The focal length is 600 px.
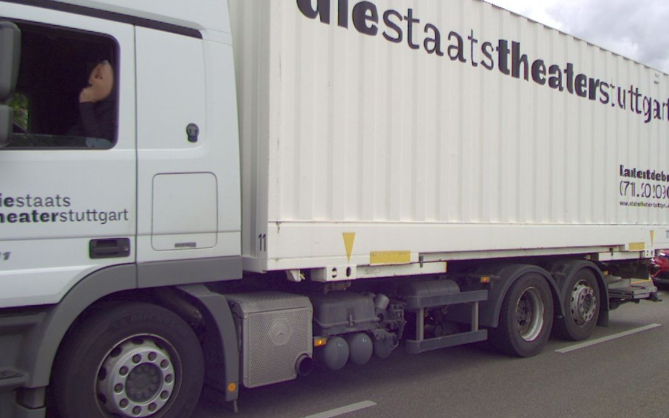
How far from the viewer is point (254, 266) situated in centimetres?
459

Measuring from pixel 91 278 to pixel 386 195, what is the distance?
258 cm

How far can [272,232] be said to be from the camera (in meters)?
4.44

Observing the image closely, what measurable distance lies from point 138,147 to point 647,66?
7.53 metres

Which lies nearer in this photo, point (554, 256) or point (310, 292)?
point (310, 292)

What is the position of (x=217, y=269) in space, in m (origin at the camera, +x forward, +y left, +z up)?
(4.14, 0.82, -0.41)

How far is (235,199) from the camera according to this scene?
4908mm

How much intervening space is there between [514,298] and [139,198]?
427 centimetres

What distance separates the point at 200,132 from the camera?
413 centimetres

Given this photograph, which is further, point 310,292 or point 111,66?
point 310,292

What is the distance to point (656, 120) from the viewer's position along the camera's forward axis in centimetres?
872

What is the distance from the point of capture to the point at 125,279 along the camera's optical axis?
3725mm

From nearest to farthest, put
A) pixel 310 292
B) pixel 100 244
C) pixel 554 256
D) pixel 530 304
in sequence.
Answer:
pixel 100 244 < pixel 310 292 < pixel 530 304 < pixel 554 256

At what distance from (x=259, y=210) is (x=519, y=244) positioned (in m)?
3.21

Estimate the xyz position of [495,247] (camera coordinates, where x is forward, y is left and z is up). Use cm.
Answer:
(630, -170, -39)

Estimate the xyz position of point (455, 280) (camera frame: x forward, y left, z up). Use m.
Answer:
(6.21, -1.26, -0.72)

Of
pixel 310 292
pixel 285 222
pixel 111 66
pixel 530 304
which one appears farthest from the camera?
pixel 530 304

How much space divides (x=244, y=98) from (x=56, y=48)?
6.28 feet

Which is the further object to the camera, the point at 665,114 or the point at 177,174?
the point at 665,114

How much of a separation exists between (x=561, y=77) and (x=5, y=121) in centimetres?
603

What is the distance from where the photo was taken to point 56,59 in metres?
5.33

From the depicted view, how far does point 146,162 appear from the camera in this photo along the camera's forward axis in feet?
12.7

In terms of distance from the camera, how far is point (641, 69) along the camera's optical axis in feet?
27.5
